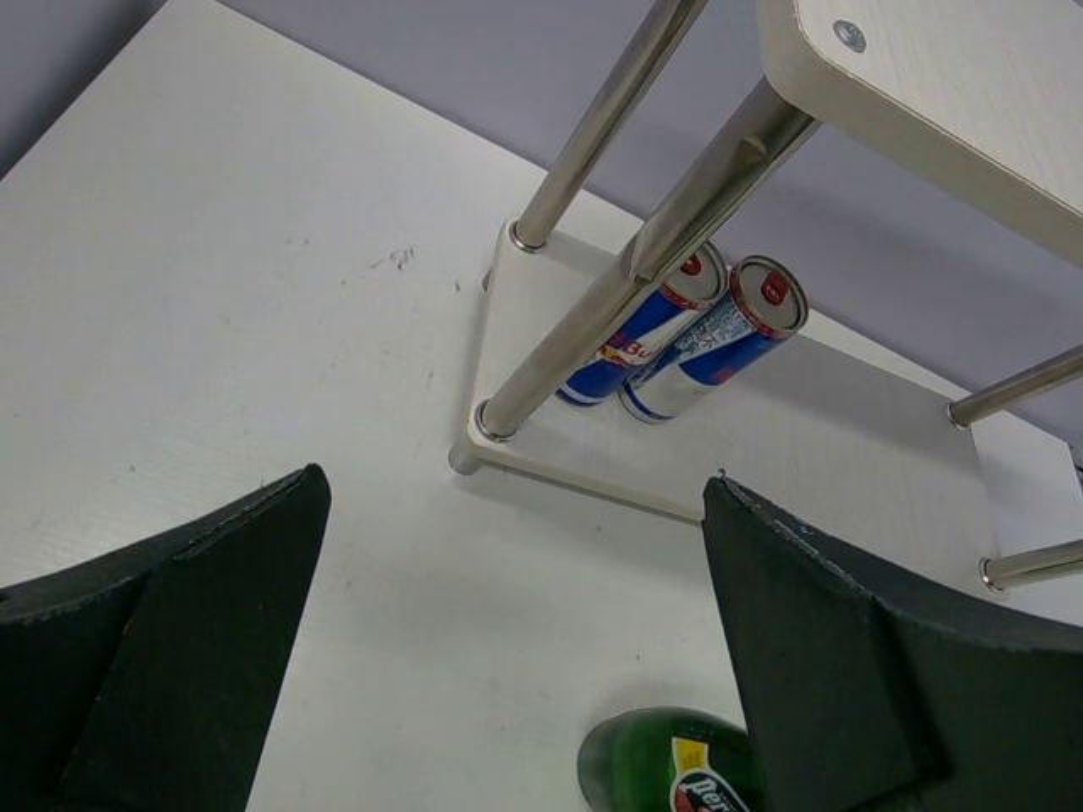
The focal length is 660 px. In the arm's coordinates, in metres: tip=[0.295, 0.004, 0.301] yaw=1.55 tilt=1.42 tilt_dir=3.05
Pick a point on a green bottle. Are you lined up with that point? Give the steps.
Green bottle: at (652, 760)
Spot straight below the gripper: (317, 664)
Error right in the image ~ 0.170 m
Error up in the image ~ -0.045 m
Image right, in the arm's axes = (cos(yaw), sin(yaw)) = (cos(1.55), sin(1.55)) = (0.021, 1.000)
Image up, in the arm's axes = (-sin(yaw), cos(yaw)) = (-1.000, 0.021)
Move = error right * image right + error up * image up = 0.170 * (0.021, 1.000) + (-0.045) * (-1.000, 0.021) = (0.049, 0.169) m
Target = tip + move = (0.295, 0.004) + (0.049, 0.169) = (0.344, 0.173) m
Length of the move = sqrt(0.049**2 + 0.169**2) = 0.176 m
Lined up (within 0.02 m)? 0.176 >= 0.02, so no
